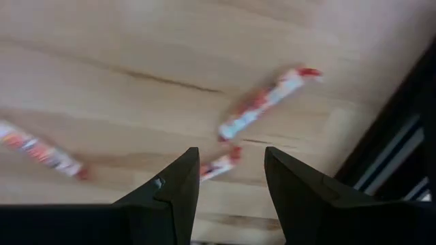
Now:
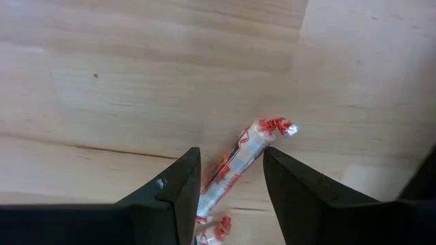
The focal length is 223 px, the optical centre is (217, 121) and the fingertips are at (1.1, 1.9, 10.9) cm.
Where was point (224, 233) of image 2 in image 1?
[236, 159]
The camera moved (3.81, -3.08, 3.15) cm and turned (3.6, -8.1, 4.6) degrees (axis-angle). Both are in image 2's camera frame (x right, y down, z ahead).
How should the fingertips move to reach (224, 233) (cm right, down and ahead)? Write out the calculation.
Match in image 1: (236, 159)
Lens distortion: small
Without the rotation = (236, 159) rotated by (-3.6, 8.1, -4.6) degrees = (273, 172)
Disparity in y = 172 - 233 = -61 px
Pixels from centre = 172 - 121 = 51 px
Depth = (focal length * move down - pixels from centre * move ahead) / disparity = (223 * (-3.08) - 51 * 3.15) / (-61) = (-686.84 - 160.65) / (-61) = -847.49 / (-61) = 13.9 cm
Right of the camera = (x - centre x) * depth / focal length = (224 - 217) * 13.9 / 223 = 0.4 cm
Down from the camera = (y - centre y) * depth / focal length = (233 - 121) * 13.9 / 223 = 7.0 cm
Offset = (right, down, depth) - fingertips = (0.4, 7.0, 13.9) - (1.1, 1.9, 10.9) = (-0.7, 5.1, 3.0) cm
Between the fingers? no
